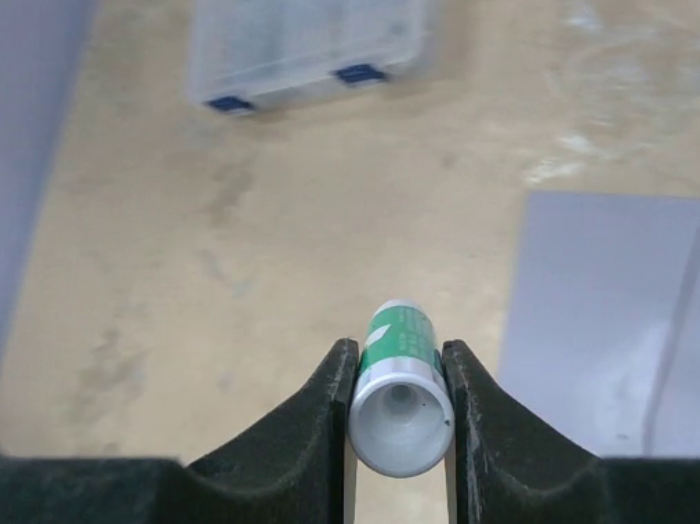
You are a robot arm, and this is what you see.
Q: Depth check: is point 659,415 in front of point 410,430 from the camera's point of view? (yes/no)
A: No.
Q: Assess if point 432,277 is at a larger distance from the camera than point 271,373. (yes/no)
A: No.
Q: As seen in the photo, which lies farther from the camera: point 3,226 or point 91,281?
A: Probably point 3,226.
